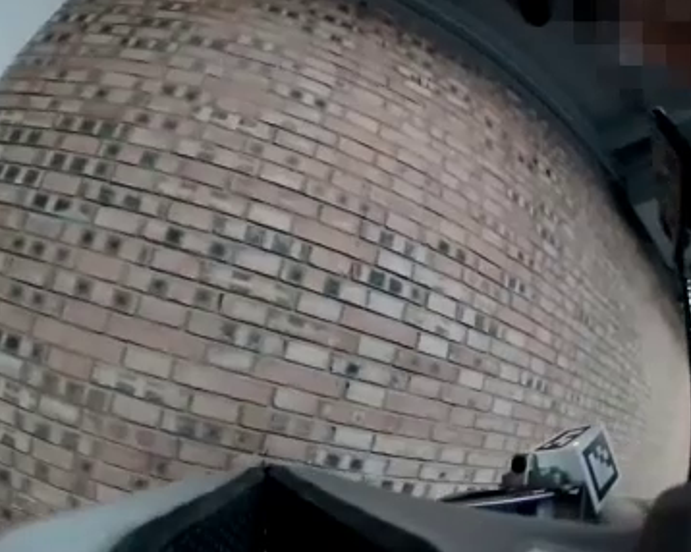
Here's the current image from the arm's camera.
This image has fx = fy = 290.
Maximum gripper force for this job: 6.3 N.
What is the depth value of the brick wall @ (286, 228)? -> 73.3 centimetres
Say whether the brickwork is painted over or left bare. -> left bare
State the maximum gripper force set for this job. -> 6.3 N
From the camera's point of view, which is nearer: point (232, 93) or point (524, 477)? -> point (524, 477)
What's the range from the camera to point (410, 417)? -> 78.0 centimetres
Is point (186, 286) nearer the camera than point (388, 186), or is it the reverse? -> point (186, 286)
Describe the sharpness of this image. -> somewhat soft and blurry
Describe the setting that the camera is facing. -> The camera faces a large wall of pinkish-tan bricks with dark patches.
